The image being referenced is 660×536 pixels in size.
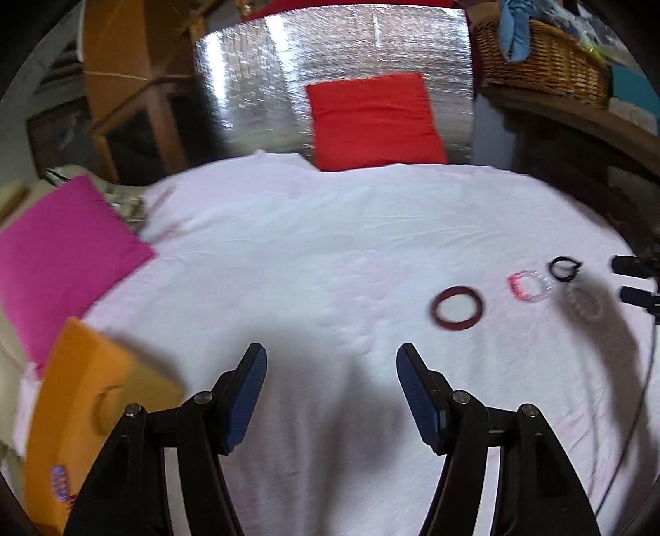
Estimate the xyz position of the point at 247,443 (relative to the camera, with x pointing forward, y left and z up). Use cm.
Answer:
(15.3, 6.0, -11.9)

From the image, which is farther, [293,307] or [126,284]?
[126,284]

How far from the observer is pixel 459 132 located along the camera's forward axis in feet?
2.46

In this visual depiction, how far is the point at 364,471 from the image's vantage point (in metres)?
0.13

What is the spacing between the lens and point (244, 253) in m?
0.35

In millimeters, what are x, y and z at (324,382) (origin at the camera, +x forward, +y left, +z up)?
(186, 3, -77)

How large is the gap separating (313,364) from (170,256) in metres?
0.37

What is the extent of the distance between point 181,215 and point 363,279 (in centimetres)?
46.3

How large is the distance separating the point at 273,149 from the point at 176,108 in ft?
1.41

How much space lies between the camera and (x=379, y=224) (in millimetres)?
343

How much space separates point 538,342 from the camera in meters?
0.17

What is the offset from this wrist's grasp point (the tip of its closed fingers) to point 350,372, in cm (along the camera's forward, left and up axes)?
(5.8, -1.7, -3.5)

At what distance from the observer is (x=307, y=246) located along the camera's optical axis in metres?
0.33

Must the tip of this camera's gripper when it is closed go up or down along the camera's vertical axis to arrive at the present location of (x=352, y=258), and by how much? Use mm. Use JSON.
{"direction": "up", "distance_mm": 63}

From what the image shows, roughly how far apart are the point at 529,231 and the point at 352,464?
0.38 meters

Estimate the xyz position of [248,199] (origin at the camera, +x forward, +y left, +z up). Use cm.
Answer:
(49.3, 16.8, 17.4)

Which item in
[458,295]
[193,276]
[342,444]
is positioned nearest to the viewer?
[342,444]

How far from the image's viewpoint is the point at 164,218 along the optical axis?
19.42 inches

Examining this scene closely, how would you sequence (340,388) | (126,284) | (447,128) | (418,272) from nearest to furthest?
(340,388) → (418,272) → (126,284) → (447,128)

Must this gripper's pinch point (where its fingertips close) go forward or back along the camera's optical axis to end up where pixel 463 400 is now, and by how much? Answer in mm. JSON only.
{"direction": "back", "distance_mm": 60}

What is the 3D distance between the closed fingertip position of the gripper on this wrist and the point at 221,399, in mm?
67

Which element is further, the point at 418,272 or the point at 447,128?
the point at 447,128

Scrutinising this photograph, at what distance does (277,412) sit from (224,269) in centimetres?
22.0

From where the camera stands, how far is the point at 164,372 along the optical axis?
0.21m

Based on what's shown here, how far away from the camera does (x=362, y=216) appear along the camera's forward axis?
370 mm

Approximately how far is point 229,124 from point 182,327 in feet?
2.92

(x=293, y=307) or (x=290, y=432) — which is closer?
(x=290, y=432)
